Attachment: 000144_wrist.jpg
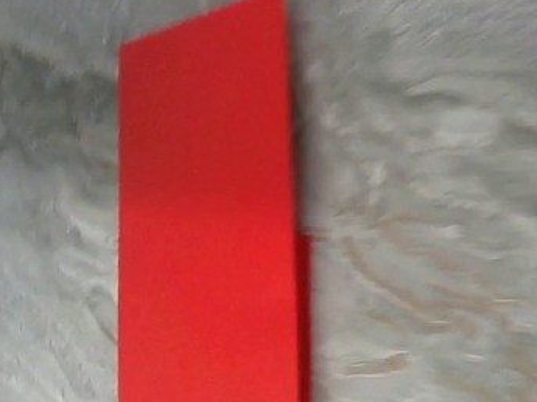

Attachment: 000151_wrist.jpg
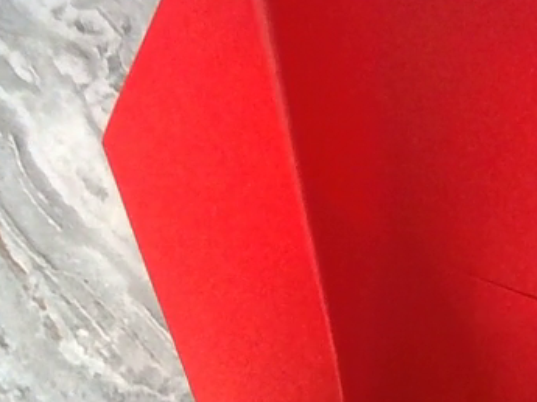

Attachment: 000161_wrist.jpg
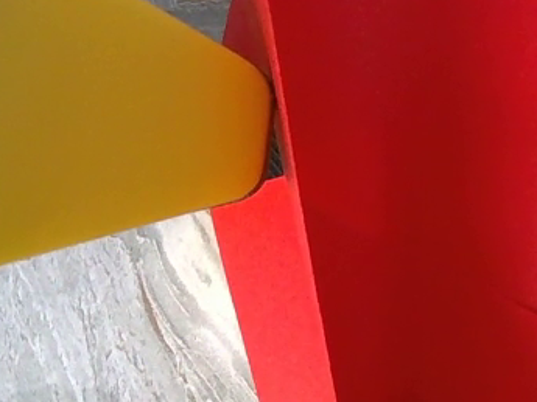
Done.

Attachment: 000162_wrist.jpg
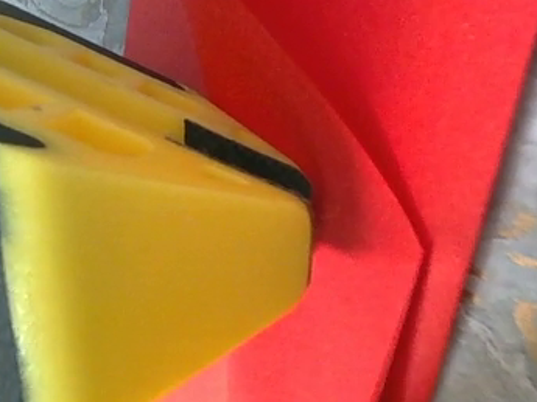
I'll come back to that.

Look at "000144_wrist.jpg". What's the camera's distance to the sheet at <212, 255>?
About 0.25 m from the camera.
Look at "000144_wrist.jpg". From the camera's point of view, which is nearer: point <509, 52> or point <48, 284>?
Point <509, 52>, it seems.
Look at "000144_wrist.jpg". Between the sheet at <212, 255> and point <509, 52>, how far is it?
They're about 0.14 m apart.
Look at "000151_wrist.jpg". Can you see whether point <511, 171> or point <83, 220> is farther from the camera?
I'd go with point <83, 220>.
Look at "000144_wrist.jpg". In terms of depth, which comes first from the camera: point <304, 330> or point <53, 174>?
Point <304, 330> is the nearer one.
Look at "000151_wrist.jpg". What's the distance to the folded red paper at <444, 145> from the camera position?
The depth is 0.10 m.
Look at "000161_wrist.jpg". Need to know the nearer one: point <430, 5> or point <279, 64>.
Point <430, 5> is the nearer one.
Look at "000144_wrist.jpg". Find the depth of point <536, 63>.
Its depth is about 0.20 m.
